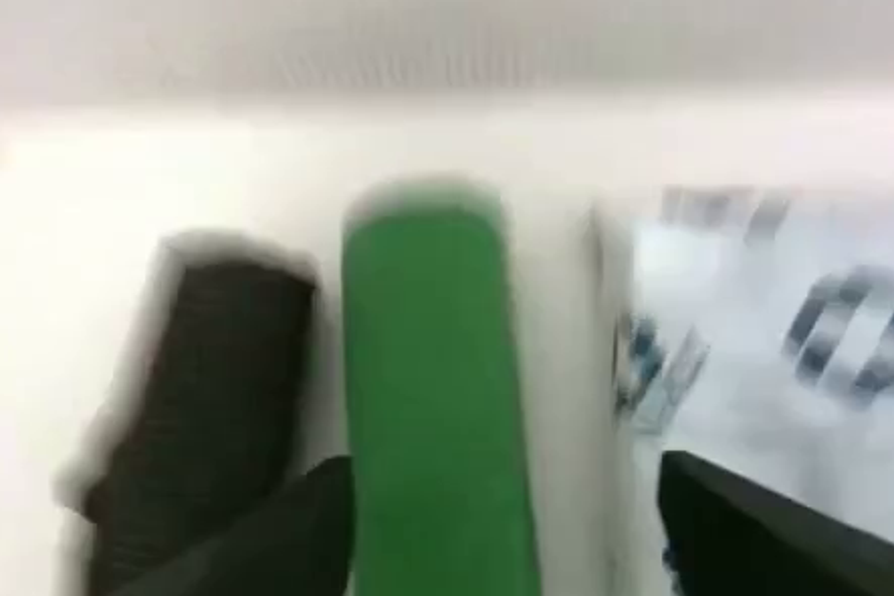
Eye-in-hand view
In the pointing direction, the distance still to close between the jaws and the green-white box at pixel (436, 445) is 1.4 cm.
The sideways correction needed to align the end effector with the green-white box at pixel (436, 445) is 1.1 cm left.
